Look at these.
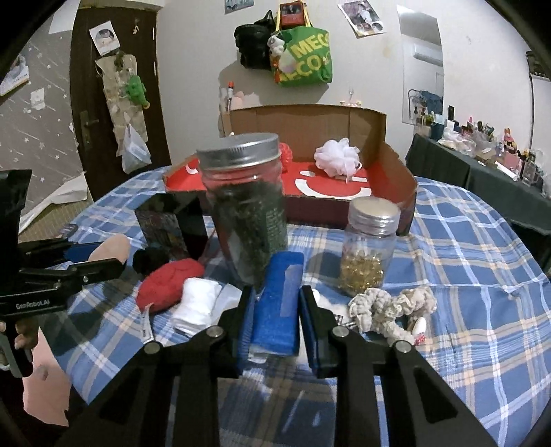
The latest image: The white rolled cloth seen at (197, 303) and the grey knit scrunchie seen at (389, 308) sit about 0.14 m from each other.
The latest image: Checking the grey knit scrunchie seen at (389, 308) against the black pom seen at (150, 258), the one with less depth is the grey knit scrunchie.
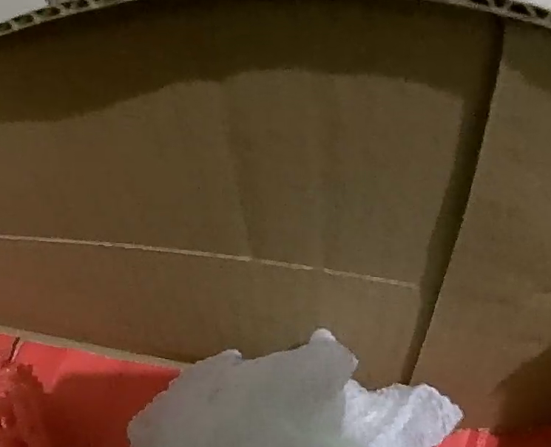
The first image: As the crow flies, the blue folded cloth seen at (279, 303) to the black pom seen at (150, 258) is 0.15 m.
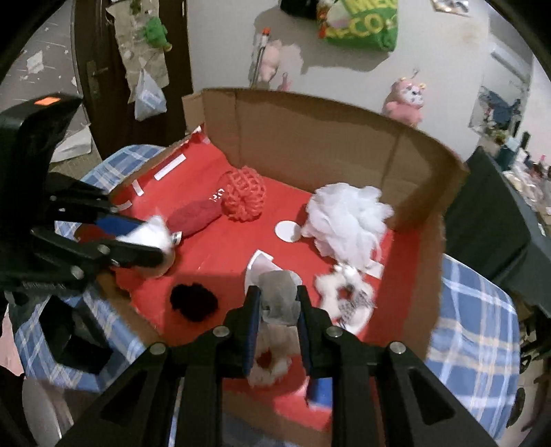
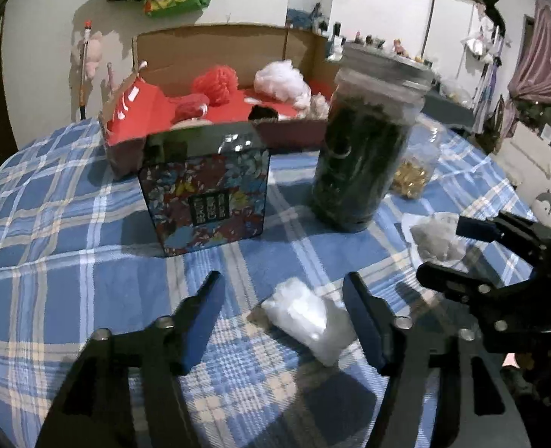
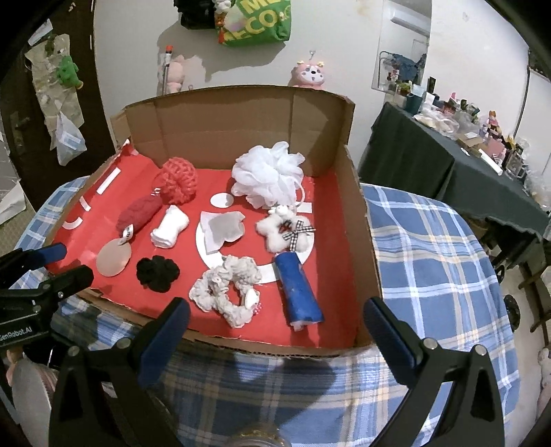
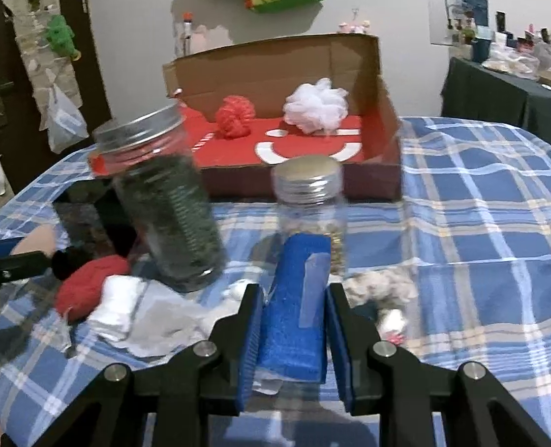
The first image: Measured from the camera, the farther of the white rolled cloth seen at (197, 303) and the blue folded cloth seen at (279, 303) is the white rolled cloth.
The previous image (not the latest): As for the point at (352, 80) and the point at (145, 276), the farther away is the point at (352, 80).
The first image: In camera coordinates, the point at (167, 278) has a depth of 0.17 m.
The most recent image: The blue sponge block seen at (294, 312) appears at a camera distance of 0.11 m.
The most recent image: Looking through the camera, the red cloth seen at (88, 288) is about 0.19 m away.
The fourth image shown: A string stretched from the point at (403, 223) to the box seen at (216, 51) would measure 0.41 m.
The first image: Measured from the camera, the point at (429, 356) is 0.11 m away.
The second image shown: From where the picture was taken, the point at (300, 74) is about 0.08 m away.
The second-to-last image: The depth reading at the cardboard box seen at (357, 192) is 0.18 m.
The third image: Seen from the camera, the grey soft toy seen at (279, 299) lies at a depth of 0.12 m.
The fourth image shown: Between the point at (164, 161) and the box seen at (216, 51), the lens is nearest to the point at (164, 161).
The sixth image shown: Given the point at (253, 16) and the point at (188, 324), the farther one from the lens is the point at (253, 16).
